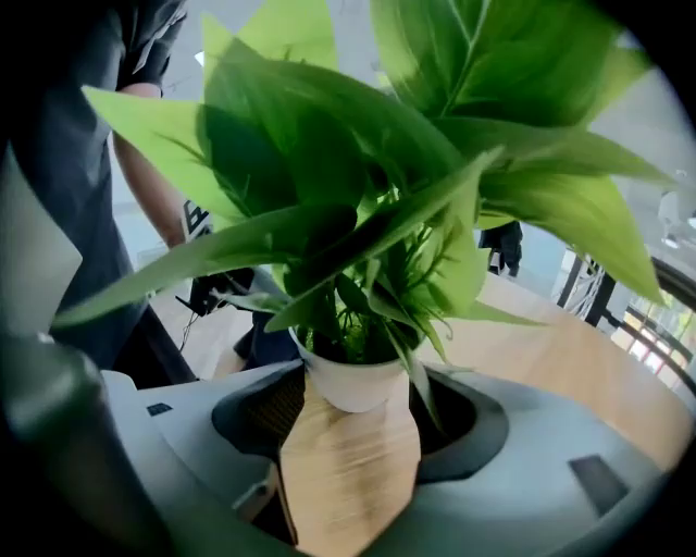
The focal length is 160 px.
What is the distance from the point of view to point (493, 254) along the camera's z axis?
1.531 m
